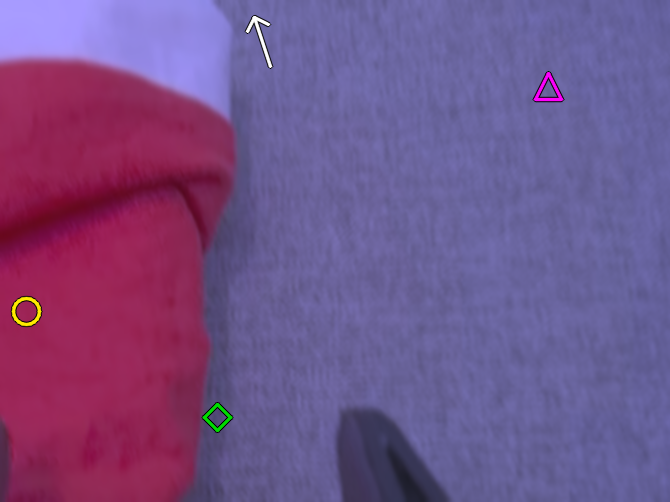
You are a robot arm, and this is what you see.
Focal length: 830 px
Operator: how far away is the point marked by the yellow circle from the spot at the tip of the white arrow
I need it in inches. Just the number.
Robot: 3.7
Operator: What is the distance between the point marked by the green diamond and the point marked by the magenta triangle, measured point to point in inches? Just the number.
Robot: 3.6
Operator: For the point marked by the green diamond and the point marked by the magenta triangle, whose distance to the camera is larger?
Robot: point marked by the magenta triangle
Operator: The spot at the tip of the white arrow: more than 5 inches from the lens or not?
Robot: yep
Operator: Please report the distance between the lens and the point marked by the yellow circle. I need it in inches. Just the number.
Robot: 4.9
